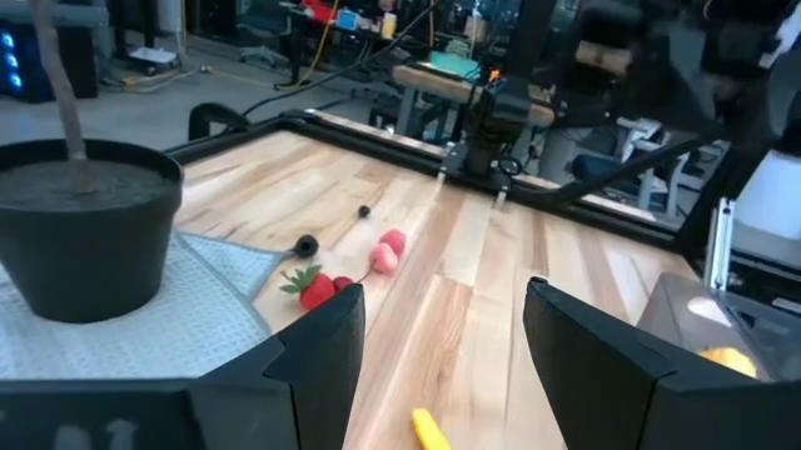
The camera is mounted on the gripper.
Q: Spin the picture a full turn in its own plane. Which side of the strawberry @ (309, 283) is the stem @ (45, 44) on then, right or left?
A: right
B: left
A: B: left
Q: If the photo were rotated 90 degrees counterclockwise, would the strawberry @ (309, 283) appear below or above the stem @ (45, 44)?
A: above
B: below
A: A: above
